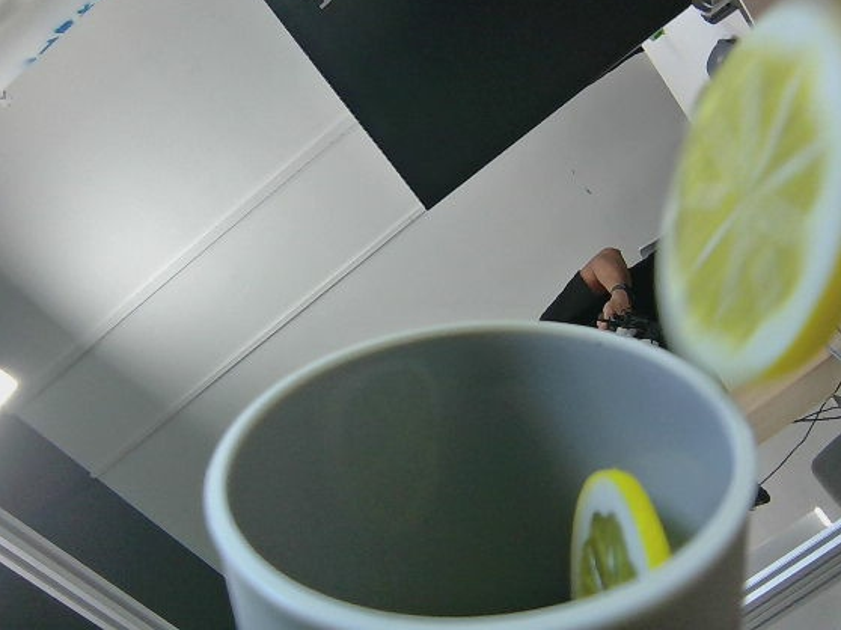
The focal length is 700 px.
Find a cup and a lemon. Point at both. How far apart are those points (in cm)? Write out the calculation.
Cup: pixel (397, 486), depth ≈ 13.2 cm
Lemon: pixel (618, 531), depth ≈ 12.3 cm
Offset in the image plane ≈ 4.0 cm
Depth offset = 13.2 − 12.3 = 0.9 cm
Distance = √(offset in the image plane² + depth offset²) = √(4.0² + 0.9²) = 4.1 cm
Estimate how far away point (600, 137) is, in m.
2.638
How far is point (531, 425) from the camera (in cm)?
13.6
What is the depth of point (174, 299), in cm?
274.5
